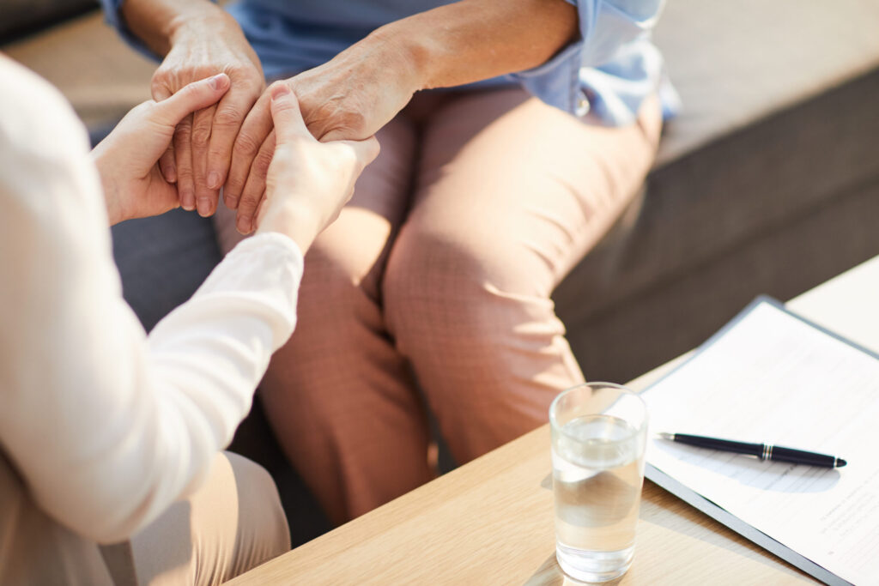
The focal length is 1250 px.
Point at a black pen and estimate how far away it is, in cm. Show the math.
Location: (757, 450)
Edge pixels: (658, 435), (845, 463)
Span in the image = √((845 − 658)² + (463 − 435)²) = 189 px
True span ≈ 13.0 cm
Depth = focal length × true span / span in the image = 1250 × 13.0 / 189 = 86.0 cm
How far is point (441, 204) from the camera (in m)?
1.122
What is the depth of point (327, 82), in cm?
100.2
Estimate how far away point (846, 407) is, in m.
0.895
